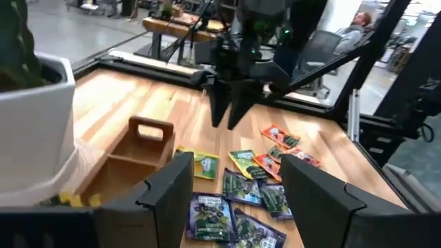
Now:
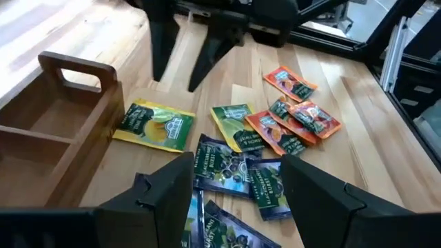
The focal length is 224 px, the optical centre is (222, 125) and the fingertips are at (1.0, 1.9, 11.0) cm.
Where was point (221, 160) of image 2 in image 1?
[240, 184]
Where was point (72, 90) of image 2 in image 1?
[142, 139]
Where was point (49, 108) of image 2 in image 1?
[127, 151]
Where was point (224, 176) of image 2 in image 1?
[244, 193]
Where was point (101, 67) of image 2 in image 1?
[166, 124]
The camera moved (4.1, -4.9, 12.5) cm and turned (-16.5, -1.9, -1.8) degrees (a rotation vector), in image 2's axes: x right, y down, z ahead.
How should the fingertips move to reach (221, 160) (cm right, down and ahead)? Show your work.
Same point in image 1: (240, 184)
Lens distortion: small
With the camera's turn undone = (240, 184) rotated by (16.5, 1.9, 1.8) degrees = (246, 119)
Parallax in y = 119 - 160 = -41 px
Pixels from centre = 119 - 125 = -6 px
Depth = (focal length · move down - pixels from centre · move ahead) / parallax = (224 · (-4.9) - (-6) · 12.5) / (-41) = (-1097.6 - (-75)) / (-41) = -1022.6 / (-41) = 24.9 cm
Right of the camera = (x - centre x) · depth / focal length = (221 - 222) · 24.9 / 224 = -0.1 cm
Down from the camera = (y - centre y) · depth / focal length = (160 - 125) · 24.9 / 224 = 3.9 cm
Offset = (right, down, depth) - fingertips = (-0.1, 3.9, 24.9) - (1.0, 1.9, 11.0) = (-1.1, 2.0, 13.9) cm
Between the fingers? no
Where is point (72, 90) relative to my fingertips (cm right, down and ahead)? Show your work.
Same point in image 1: (142, 139)
Lens distortion: small
With the camera's turn undone = (142, 139) rotated by (16.5, 1.9, 1.8) degrees = (149, 71)
Parallax in x = 149 - 72 = 77 px
Pixels from centre = 149 - 222 = -73 px
Depth = (focal length · move right - pixels from centre · move ahead) / parallax = (224 · 4.1 - (-73) · 12.5) / 77 = (918.4 - (-912.5)) / 77 = 1830.9 / 77 = 23.8 cm
Right of the camera ≈ -16.2 cm
Down from the camera ≈ -3.8 cm
Offset = (right, down, depth) - fingertips = (-16.2, -3.8, 23.8) - (1.0, 1.9, 11.0) = (-17.2, -5.7, 12.8) cm
Between the fingers? no
